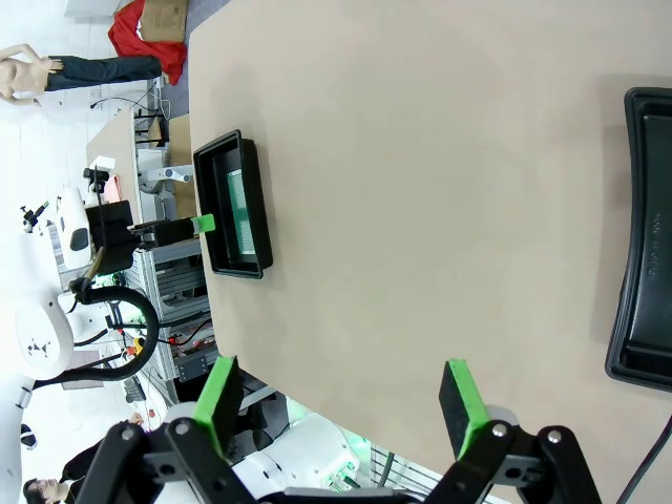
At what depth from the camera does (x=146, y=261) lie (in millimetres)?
1412

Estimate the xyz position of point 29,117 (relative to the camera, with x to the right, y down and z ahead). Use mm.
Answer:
(-2327, -1095, 2005)

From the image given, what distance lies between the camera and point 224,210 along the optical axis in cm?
54.2

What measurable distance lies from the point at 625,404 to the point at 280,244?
1.344 ft

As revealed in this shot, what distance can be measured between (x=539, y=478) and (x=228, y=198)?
51.8 centimetres

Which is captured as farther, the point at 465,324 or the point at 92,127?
the point at 92,127

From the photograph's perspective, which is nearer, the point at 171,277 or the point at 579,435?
the point at 579,435

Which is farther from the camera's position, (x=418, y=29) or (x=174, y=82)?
(x=174, y=82)

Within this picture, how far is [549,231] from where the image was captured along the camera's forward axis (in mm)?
244

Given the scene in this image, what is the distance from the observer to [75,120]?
7.596 feet

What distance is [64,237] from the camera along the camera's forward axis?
0.337 metres

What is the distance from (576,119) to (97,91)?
3311 millimetres

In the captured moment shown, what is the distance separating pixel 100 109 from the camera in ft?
8.068

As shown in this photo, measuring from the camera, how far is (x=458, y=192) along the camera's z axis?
0.290m

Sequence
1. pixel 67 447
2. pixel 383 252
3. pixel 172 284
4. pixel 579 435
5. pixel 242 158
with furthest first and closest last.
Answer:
1. pixel 67 447
2. pixel 172 284
3. pixel 242 158
4. pixel 383 252
5. pixel 579 435

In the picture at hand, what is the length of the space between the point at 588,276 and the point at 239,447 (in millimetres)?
3040

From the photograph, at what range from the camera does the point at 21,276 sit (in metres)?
0.296

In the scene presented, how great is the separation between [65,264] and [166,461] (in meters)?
0.369

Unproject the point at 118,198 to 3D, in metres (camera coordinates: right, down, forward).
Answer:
(-0.987, -0.282, 1.487)

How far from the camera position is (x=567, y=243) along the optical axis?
0.236m

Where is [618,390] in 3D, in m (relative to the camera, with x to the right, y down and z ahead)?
(0.219, 0.100, 0.220)

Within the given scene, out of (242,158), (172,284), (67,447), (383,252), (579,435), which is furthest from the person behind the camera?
(67,447)

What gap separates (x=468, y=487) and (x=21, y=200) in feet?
10.420
